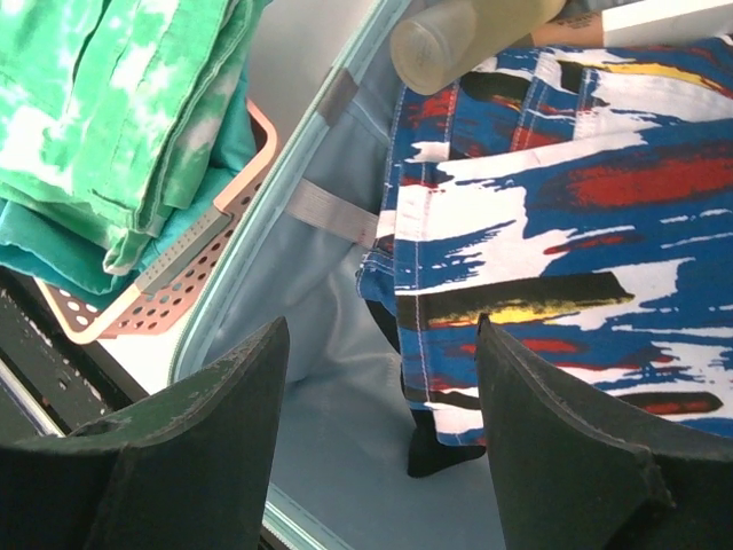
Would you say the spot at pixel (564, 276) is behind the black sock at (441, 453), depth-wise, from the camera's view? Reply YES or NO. NO
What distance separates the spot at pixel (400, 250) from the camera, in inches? About 11.7 inches
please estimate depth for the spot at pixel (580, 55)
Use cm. About 30.4 centimeters
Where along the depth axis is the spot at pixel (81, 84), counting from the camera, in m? About 0.372 meters
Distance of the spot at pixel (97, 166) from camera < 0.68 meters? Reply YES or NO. YES
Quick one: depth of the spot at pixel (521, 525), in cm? About 9.9 centimeters
